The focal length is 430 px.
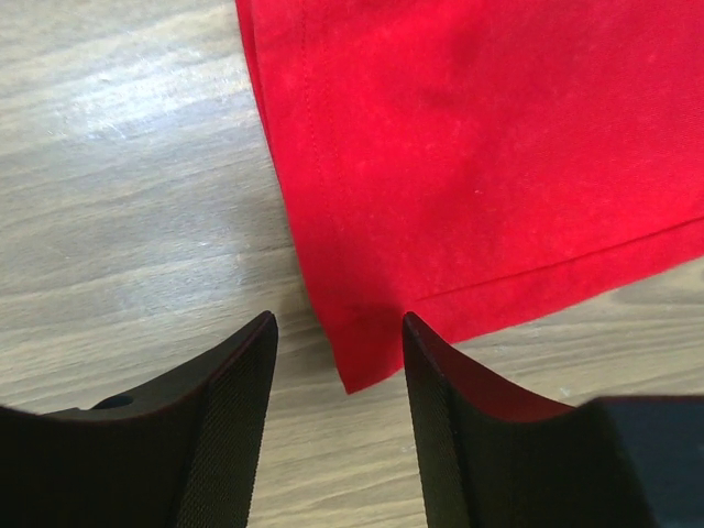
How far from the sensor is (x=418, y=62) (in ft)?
0.421

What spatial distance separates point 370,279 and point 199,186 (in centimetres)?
6.5

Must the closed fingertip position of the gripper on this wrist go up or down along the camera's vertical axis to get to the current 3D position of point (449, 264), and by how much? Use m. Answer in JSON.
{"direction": "up", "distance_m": 0.020}

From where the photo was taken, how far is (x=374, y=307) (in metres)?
0.157

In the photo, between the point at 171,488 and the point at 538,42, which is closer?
the point at 171,488

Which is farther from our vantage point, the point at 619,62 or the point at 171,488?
the point at 619,62

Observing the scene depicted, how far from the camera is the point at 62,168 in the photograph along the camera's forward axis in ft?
0.443

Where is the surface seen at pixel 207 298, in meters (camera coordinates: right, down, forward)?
(-0.053, 0.011, 0.154)

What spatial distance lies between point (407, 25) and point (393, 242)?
66 mm

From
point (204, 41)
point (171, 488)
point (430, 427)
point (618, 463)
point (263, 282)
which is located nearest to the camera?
point (618, 463)

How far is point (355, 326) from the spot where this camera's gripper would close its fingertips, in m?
0.013

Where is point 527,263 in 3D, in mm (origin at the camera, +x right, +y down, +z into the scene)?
(62, -2, 154)

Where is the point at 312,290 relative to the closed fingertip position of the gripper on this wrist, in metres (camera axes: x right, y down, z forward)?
(-0.008, -0.011, 0.004)

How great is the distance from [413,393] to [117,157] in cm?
11.6

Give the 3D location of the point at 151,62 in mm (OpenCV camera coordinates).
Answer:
(-60, -61, 126)

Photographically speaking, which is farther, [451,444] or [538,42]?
[538,42]

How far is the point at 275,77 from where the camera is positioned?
12.6 centimetres

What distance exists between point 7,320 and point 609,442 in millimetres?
187

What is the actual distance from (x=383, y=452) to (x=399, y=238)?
9.6cm

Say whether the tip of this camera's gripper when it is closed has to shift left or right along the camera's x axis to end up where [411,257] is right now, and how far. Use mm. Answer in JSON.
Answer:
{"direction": "right", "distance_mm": 26}

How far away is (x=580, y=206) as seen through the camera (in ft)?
0.485

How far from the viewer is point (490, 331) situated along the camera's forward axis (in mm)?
162

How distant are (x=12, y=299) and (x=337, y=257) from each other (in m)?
0.115

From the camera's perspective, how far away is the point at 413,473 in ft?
0.622

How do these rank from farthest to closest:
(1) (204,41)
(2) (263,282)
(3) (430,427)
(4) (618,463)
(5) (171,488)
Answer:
(2) (263,282) → (1) (204,41) → (3) (430,427) → (5) (171,488) → (4) (618,463)

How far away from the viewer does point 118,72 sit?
126 mm

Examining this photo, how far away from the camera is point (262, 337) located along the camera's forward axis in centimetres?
12.4
